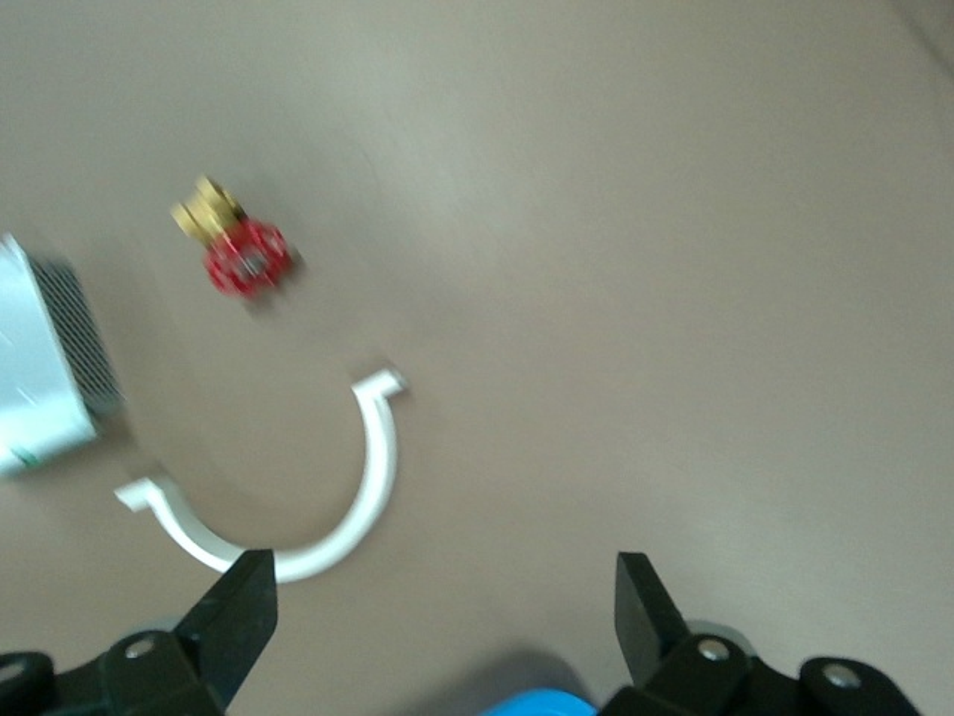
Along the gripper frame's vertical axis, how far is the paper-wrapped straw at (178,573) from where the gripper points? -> I don't see any paper-wrapped straw in this image.
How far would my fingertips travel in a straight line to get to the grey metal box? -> 334 mm
